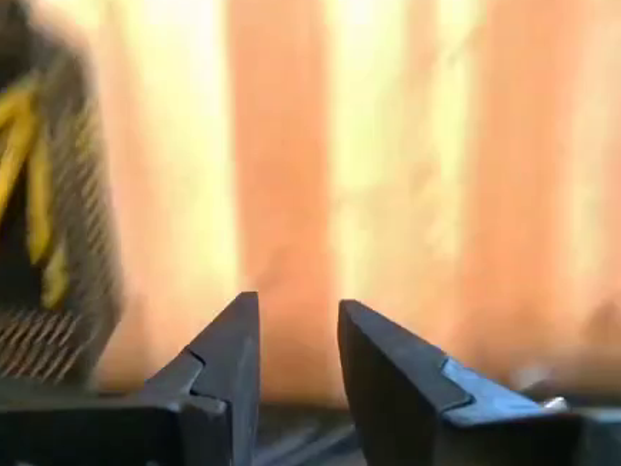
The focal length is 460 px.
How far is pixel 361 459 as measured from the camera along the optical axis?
0.689ft

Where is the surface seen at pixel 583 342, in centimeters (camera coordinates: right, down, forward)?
(11.5, 4.6, 20.7)

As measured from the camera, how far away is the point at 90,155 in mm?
208

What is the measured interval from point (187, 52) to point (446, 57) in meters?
0.10

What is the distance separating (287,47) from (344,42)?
23mm

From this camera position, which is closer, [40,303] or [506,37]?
[506,37]

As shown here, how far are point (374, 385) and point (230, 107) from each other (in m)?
0.15

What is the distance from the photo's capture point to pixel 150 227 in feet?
0.71

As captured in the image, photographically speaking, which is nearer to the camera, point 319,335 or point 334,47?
point 334,47

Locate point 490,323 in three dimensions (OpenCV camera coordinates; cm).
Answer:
(7.8, 4.0, 21.0)

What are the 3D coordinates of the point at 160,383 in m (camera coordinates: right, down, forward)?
(-0.021, 0.021, 0.063)

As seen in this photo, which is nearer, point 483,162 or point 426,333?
point 483,162

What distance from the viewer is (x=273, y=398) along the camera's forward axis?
0.23 metres

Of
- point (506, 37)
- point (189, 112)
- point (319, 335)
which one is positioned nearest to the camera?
point (506, 37)

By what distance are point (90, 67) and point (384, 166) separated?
138mm

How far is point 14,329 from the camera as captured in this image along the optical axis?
214mm

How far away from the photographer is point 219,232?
0.21 m

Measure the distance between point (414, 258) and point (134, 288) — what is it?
136mm

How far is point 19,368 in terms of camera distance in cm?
20.2

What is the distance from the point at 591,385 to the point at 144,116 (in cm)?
22.9

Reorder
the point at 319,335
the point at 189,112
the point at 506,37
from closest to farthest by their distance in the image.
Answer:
1. the point at 506,37
2. the point at 189,112
3. the point at 319,335

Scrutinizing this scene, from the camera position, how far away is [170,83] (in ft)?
0.65

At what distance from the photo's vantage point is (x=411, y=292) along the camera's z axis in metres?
0.21
